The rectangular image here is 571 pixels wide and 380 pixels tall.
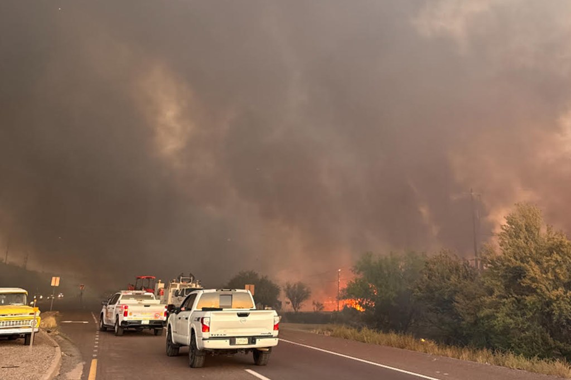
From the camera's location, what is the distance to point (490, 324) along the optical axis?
26.3 metres

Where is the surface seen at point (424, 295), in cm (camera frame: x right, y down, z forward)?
(1121, 851, 3634)

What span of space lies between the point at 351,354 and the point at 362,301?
30.1 m

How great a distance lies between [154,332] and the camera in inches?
914

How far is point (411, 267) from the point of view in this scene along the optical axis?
43812mm

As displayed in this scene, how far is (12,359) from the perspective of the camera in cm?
1259

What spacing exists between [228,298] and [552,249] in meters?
19.8

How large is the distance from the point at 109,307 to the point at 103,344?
5.99 m

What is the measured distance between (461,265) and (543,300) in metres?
13.0

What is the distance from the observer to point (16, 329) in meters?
15.9

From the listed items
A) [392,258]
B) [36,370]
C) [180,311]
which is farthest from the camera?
[392,258]

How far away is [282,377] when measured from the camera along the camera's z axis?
34.9ft

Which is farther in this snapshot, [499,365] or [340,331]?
[340,331]

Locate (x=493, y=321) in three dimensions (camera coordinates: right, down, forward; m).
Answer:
(11.74, 7.45, 25.50)

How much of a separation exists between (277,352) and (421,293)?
2342cm

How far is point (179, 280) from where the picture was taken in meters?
32.7

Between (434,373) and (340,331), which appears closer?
(434,373)

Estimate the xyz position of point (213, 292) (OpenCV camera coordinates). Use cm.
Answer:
(-211, 302, 1331)

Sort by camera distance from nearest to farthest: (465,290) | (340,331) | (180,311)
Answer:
(180,311)
(340,331)
(465,290)

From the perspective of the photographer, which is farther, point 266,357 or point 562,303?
point 562,303

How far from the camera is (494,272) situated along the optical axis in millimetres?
27266

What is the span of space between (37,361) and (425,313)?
3455 centimetres

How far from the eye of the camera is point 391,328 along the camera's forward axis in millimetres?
41938
